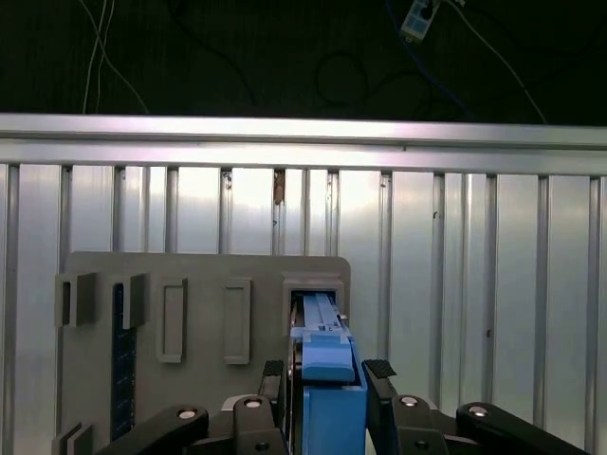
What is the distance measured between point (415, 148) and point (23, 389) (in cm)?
34.4

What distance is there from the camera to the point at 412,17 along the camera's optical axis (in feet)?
3.591

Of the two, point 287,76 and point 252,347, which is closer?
point 252,347

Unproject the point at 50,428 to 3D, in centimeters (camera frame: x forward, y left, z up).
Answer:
(27.7, 18.6, -14.7)

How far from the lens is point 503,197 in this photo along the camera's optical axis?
0.922 feet

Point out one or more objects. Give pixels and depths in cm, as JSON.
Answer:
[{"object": "ribbed metal table", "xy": [474, 284], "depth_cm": 28.1}, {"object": "tray", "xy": [198, 284], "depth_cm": 27.0}]

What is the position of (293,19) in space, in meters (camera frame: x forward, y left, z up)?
(1.114, 0.023, 0.633)

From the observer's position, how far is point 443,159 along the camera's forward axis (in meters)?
0.281

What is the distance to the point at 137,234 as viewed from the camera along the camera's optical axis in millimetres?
279

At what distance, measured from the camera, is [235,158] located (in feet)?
0.920

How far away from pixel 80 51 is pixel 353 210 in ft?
3.991

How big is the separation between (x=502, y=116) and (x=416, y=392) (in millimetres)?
1081

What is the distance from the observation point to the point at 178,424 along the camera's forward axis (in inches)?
3.97

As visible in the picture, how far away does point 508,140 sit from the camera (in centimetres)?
27.9

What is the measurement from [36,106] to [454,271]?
4.269 ft

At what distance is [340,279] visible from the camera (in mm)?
272

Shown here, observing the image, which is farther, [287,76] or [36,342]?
[287,76]
